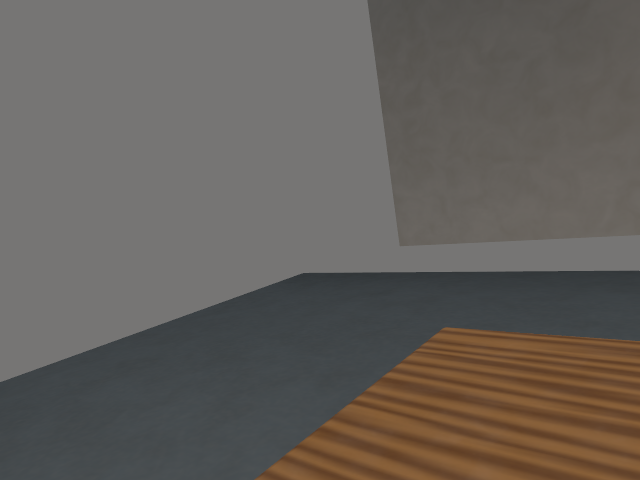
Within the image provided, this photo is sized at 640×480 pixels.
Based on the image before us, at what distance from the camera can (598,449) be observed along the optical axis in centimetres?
38.1

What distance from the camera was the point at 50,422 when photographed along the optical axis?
2677 millimetres

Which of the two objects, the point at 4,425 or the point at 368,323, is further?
the point at 368,323

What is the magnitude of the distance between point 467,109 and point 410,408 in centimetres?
667.6

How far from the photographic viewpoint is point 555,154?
19.523ft

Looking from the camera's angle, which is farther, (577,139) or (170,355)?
(577,139)

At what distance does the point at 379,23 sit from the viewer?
280.28 inches

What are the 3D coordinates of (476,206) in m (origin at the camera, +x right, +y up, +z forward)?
(2.279, 0.488, 6.695)

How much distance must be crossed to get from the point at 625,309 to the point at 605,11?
4071 mm

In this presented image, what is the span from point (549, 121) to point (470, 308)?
139.64 inches

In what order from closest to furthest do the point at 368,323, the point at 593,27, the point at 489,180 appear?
the point at 368,323 → the point at 593,27 → the point at 489,180

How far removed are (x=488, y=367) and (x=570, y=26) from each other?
641.4cm

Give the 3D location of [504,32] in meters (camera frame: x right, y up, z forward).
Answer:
(2.434, 2.737, 6.066)

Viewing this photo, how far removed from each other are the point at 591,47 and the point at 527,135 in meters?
1.21

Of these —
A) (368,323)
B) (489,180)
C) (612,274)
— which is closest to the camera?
(368,323)

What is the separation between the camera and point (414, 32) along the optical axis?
22.330 ft

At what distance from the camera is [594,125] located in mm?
5635

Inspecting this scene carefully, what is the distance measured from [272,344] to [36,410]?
1568 mm

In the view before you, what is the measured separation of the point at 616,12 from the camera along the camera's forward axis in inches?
209.11

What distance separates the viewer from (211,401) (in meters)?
2.63

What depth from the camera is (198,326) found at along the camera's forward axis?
435.8 cm

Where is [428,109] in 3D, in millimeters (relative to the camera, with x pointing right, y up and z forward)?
(1624, 1953, 6881)

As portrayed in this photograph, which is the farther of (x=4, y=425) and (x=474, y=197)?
(x=474, y=197)
